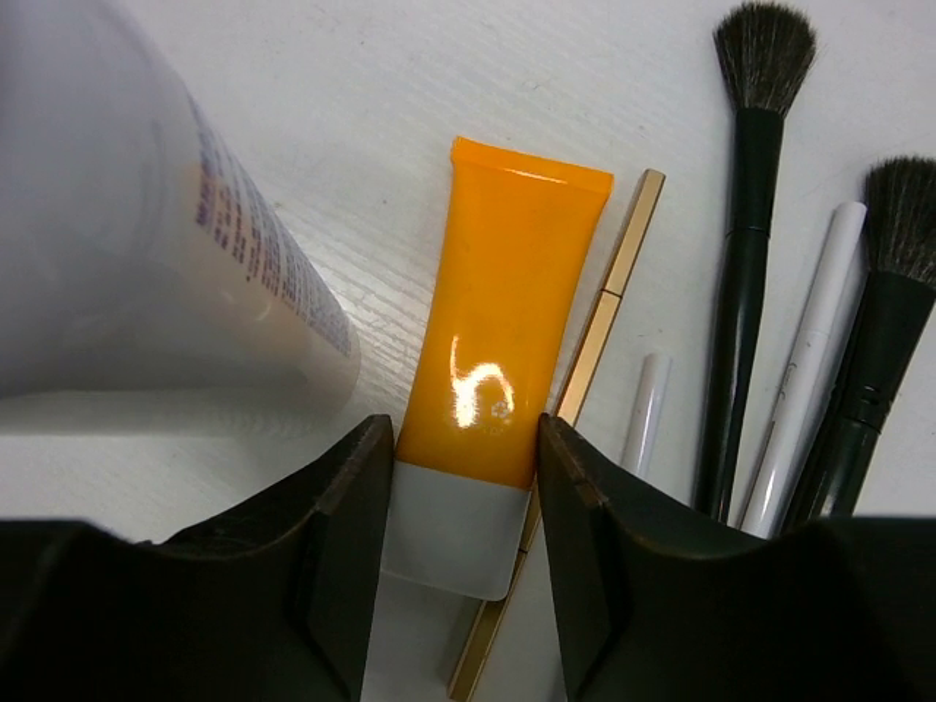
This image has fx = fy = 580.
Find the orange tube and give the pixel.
[505, 309]
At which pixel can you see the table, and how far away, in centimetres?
[367, 88], 17.0 cm
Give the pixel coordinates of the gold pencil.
[606, 309]
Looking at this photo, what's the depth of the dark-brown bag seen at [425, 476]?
I don't see the dark-brown bag anywhere in the frame.
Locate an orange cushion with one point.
I can't tell, because I don't see any orange cushion.
